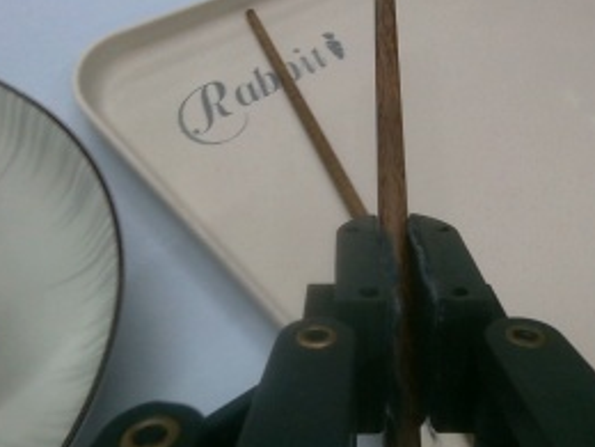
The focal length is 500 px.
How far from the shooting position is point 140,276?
0.584ft

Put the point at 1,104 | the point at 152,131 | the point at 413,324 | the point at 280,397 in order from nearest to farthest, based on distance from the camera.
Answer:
the point at 280,397, the point at 413,324, the point at 1,104, the point at 152,131

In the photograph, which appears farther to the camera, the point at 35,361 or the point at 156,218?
the point at 156,218

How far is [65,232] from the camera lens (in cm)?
16.6

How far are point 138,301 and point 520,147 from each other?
7.42 inches

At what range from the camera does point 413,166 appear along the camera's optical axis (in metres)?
0.22

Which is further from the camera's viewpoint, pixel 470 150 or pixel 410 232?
pixel 470 150

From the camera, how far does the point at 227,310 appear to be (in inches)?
6.94

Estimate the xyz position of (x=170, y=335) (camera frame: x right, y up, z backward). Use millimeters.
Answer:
(-42, -37, -169)

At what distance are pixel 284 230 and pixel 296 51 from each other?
10.4cm

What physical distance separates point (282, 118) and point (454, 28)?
0.430 ft

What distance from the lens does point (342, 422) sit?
0.178 feet

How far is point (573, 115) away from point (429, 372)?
238 mm

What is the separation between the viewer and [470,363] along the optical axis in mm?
72

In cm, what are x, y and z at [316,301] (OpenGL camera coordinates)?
(0.3, -1.3, -8.3)

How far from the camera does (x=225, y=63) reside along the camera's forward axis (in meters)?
0.24

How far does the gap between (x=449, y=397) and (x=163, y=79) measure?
0.639ft

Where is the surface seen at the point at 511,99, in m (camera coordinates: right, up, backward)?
(0.115, 0.067, -0.257)

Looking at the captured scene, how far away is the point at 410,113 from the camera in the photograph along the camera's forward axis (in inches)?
9.41

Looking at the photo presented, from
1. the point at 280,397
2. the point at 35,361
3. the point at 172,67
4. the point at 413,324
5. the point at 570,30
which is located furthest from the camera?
the point at 570,30

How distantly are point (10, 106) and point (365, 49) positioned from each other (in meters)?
0.16

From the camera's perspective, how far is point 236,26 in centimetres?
25.2

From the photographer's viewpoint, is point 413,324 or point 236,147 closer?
point 413,324
